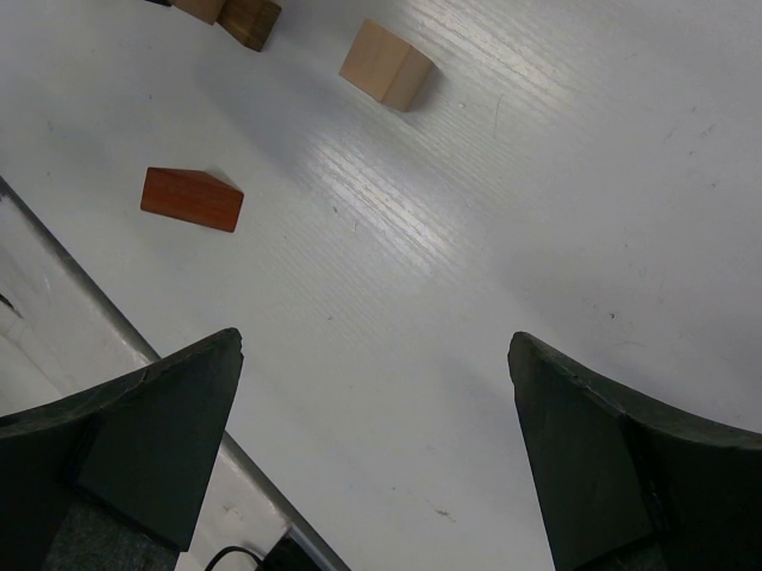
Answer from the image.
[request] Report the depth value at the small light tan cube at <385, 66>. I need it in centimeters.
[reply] It's about 22.3 centimeters away.
